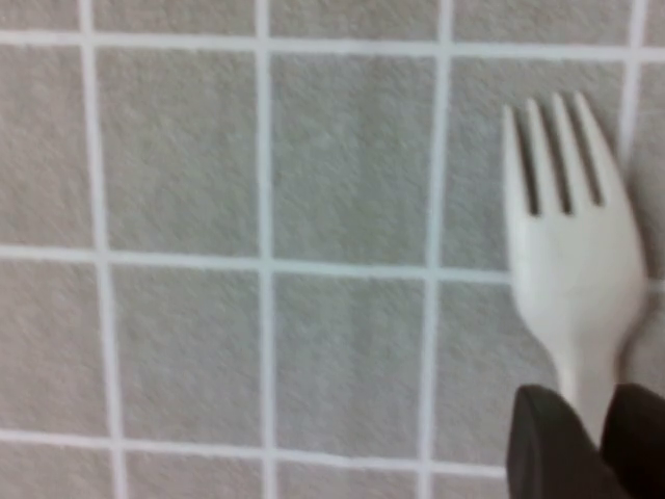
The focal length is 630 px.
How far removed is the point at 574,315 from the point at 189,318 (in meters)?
0.088

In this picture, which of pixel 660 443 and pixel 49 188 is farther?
pixel 49 188

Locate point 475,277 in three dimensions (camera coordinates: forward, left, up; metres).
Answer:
(0.145, -0.033, -0.003)

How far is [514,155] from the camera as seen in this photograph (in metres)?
0.137

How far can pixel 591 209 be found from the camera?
136 mm

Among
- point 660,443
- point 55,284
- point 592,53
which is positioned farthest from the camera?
point 55,284

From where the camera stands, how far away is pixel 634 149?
0.136 m

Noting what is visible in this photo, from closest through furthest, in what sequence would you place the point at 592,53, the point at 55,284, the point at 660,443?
1. the point at 660,443
2. the point at 592,53
3. the point at 55,284

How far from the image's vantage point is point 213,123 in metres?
0.143

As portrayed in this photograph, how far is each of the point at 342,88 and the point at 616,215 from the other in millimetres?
65

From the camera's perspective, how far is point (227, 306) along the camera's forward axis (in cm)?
15.2

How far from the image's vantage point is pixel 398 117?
0.139 metres

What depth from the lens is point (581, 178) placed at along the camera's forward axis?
13.6 centimetres

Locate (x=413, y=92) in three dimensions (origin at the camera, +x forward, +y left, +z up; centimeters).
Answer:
(13.7, -1.8, 3.7)

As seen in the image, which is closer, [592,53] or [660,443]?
[660,443]

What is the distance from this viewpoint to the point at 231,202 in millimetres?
147

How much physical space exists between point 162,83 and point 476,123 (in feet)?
0.230

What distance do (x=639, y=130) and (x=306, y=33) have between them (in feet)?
0.242

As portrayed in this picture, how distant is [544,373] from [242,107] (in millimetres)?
93

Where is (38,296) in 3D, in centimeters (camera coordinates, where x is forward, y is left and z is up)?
(15.6, 7.2, -0.8)

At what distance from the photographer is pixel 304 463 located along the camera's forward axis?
15.9 cm

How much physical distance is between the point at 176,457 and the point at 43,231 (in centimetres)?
6.5

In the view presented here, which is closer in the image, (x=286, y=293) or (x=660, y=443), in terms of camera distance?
(x=660, y=443)
